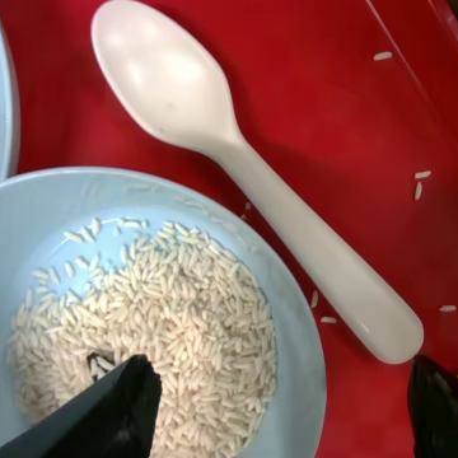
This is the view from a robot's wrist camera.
Query: Would the NumPy slice img[:, img.shape[1] // 2:] include the part of the tray near column 355, row 120?
Result: Yes
Query: After spinning the image a half circle, would the tray near column 355, row 120 lie right or left of centre?
Result: Left
